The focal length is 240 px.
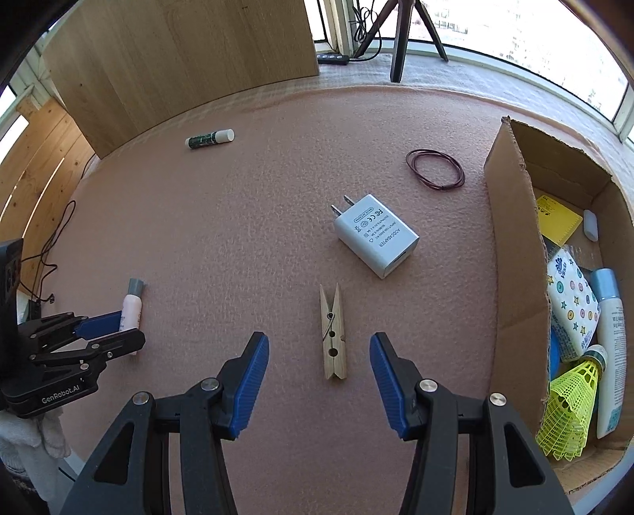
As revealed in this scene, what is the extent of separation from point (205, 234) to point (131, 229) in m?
0.13

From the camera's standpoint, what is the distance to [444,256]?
0.16 m

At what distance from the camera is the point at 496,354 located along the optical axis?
0.404 feet

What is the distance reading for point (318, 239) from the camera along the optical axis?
180 mm

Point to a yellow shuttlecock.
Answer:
[570, 408]

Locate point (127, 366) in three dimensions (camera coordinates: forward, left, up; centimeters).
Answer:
(17.1, 18.4, -8.7)

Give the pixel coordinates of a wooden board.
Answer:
(178, 51)

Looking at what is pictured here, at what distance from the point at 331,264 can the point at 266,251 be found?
0.167ft

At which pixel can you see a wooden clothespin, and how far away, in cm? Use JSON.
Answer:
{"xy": [333, 330], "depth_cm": 14.5}

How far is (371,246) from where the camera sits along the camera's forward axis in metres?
0.15

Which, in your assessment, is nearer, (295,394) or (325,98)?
(295,394)

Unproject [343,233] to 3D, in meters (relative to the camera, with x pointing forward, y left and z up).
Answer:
(0.158, -0.017, 0.028)

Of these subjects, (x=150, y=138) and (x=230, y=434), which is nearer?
(x=230, y=434)

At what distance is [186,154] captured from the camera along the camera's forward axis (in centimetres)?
26.1

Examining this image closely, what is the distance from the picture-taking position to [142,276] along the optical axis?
202mm

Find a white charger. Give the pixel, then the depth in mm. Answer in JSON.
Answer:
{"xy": [376, 235], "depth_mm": 148}

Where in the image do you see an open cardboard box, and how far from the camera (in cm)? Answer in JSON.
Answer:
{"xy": [511, 253], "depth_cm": 12.3}

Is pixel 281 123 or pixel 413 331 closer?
pixel 413 331

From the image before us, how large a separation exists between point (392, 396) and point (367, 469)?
0.299 ft

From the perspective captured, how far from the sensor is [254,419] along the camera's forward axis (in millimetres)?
142

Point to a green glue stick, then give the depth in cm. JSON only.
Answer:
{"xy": [209, 138], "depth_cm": 24.1}

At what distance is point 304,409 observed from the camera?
14.0 cm
